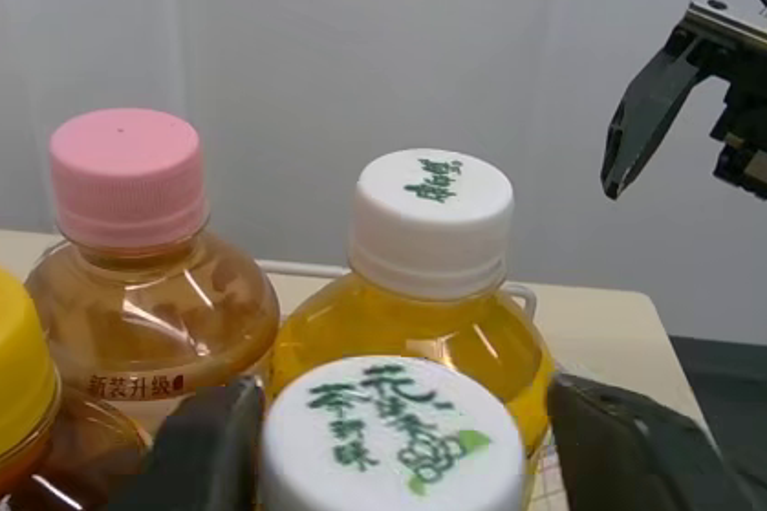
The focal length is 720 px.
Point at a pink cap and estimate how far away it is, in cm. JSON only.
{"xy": [129, 163], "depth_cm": 13.4}
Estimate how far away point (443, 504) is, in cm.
7.1
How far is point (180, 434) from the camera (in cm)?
8.8
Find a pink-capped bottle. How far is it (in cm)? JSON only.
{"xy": [156, 314], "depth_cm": 15.0}
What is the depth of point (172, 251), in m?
0.148
